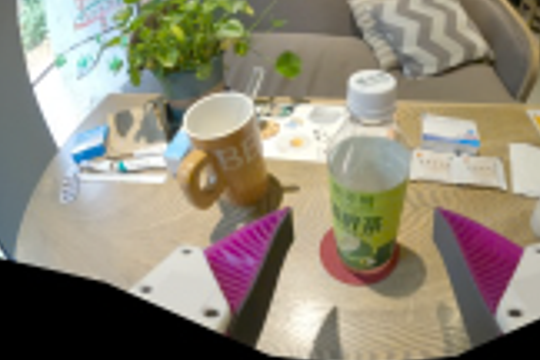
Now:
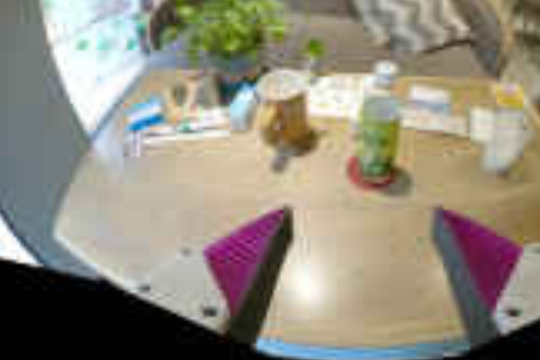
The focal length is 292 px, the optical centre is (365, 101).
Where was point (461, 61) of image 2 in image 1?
[480, 83]
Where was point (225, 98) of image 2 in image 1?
[174, 130]
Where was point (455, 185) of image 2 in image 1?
hidden
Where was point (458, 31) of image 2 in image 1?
[476, 48]
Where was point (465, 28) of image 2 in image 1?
[483, 44]
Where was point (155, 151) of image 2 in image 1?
[90, 192]
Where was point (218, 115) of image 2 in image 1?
[160, 152]
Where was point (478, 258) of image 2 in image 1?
on the gripper
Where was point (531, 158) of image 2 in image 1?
out of view
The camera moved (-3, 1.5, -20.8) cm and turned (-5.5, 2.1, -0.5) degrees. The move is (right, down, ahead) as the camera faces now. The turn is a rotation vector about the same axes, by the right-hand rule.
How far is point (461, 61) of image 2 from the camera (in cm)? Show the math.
Same point in image 1: (480, 83)
Lens distortion: too large to triangulate
Depth ≈ 126.8 cm
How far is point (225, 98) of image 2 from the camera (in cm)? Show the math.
Same point in image 1: (174, 130)
Lens distortion: too large to triangulate
Depth ≈ 64.6 cm
